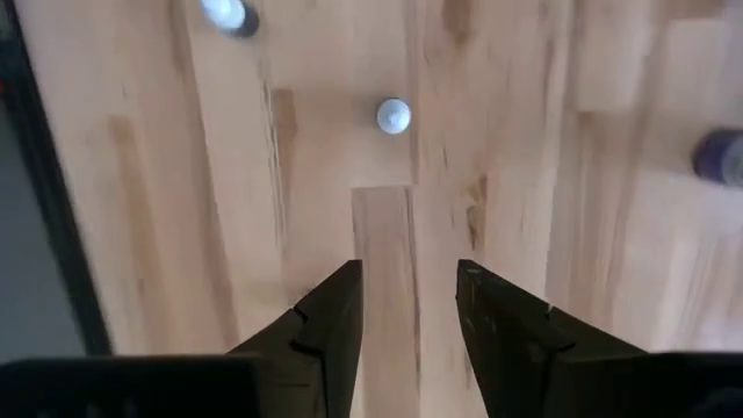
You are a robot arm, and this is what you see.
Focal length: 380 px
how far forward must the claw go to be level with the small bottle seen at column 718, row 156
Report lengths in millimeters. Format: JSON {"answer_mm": 132}
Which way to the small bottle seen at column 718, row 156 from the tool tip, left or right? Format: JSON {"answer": "right"}
